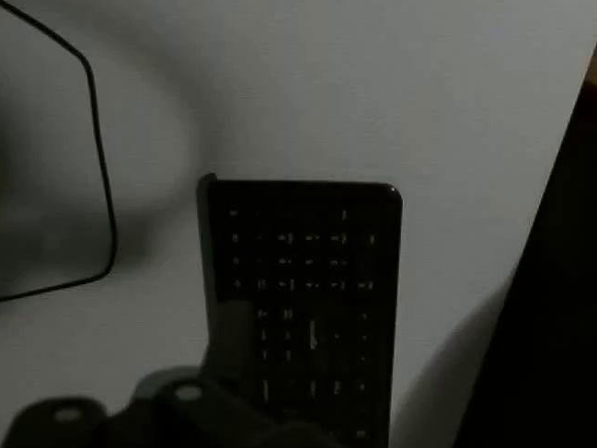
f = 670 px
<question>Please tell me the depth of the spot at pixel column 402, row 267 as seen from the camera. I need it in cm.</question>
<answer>Looks like 50.7 cm.</answer>
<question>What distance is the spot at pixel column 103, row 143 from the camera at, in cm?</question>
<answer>I'd say 49.9 cm.</answer>
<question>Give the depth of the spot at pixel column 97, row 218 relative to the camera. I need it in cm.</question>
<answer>Looks like 52.7 cm.</answer>
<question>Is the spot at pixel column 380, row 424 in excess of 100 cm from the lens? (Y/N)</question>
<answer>N</answer>
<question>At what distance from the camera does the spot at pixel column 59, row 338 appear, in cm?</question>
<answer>Around 58.2 cm.</answer>
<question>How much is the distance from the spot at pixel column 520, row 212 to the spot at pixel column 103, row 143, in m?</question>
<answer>Around 0.305 m, point to point.</answer>
